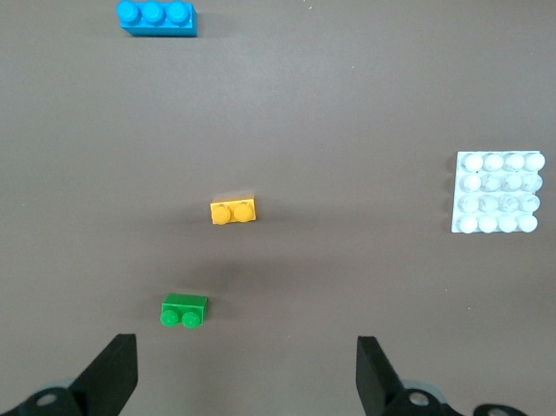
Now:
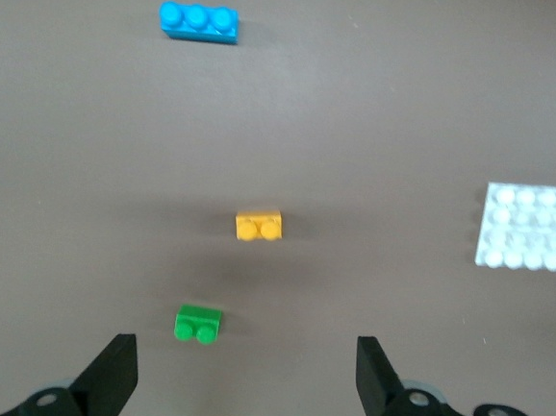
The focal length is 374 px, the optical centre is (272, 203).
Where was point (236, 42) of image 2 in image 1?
[195, 34]
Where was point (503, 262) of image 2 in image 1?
[478, 228]
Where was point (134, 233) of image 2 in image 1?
[115, 228]
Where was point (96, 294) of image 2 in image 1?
[84, 289]
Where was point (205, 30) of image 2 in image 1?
[162, 24]
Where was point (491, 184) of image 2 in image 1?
[459, 153]
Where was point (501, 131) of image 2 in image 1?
[464, 98]
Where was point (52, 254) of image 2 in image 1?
[38, 253]
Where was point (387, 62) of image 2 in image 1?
[344, 41]
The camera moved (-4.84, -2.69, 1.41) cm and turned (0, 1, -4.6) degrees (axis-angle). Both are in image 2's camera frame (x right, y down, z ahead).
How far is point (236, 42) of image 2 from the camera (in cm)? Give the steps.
In image 1: (195, 34)
Lens distortion: small
Without the rotation = (195, 34) rotated by (0, -1, 4.6) degrees = (202, 28)
Disparity in x = 202 - 236 = -34 px
Pixels from centre = 202 - 272 = -70 px
Depth = (focal length * move right - pixels from centre * move ahead) / disparity = (374 * (-4.84) - (-70) * 1.41) / (-34) = (-1810.16 - (-98.7)) / (-34) = -1711.46 / (-34) = 50.3 cm
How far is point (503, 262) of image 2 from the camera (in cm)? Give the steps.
In image 1: (478, 228)
Lens distortion: small
Without the rotation = (478, 228) rotated by (0, -1, 4.6) degrees = (467, 244)
Disparity in x = 467 - 503 = -36 px
Pixels from centre = 467 - 272 = 195 px
Depth = (focal length * move right - pixels from centre * move ahead) / disparity = (374 * (-4.84) - 195 * 1.41) / (-36) = (-1810.16 - 274.95) / (-36) = -2085.11 / (-36) = 57.9 cm
